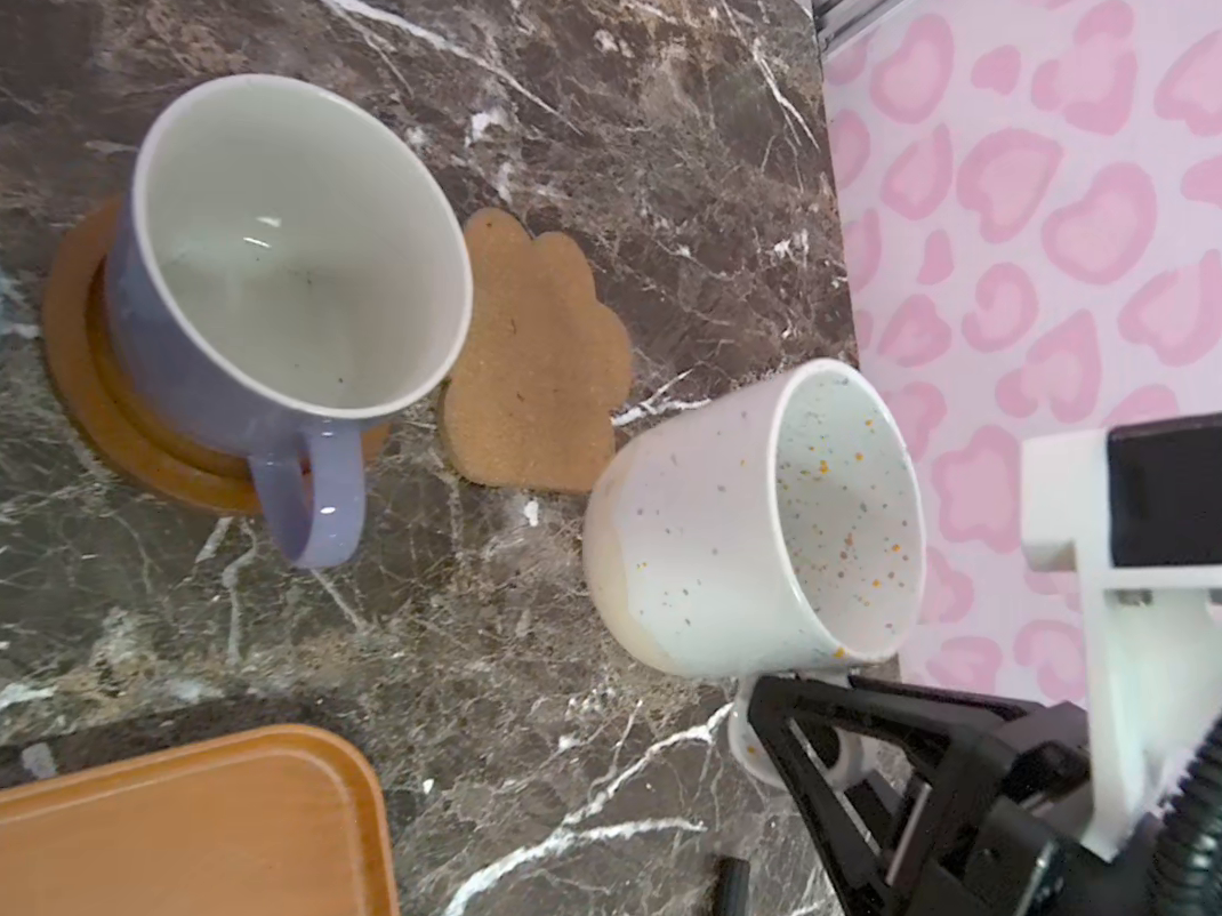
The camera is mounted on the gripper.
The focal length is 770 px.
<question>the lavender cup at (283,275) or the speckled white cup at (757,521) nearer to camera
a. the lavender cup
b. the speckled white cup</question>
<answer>b.</answer>
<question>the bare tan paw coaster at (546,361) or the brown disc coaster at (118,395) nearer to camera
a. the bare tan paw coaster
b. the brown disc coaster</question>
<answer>b.</answer>
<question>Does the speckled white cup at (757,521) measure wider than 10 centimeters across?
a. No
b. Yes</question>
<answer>a.</answer>
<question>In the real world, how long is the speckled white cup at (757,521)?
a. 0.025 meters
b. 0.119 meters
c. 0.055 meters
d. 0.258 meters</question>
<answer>b.</answer>
